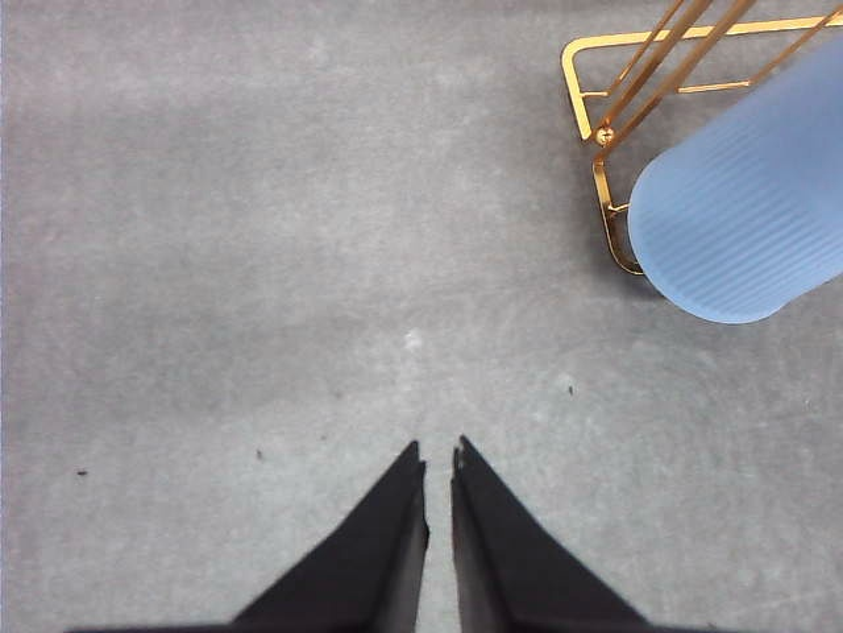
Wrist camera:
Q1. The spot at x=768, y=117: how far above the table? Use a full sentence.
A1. The spot at x=768, y=117 is 11.5 cm above the table.

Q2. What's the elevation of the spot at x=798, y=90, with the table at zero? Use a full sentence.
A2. Relative to the table, the height of the spot at x=798, y=90 is 12.6 cm.

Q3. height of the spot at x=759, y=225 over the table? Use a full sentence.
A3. The spot at x=759, y=225 is 9.6 cm above the table.

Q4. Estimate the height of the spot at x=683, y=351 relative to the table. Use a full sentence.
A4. Relative to the table, the height of the spot at x=683, y=351 is 0.0 cm.

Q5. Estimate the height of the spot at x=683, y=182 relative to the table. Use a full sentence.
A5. Measured up from the table, the spot at x=683, y=182 is at 7.5 cm.

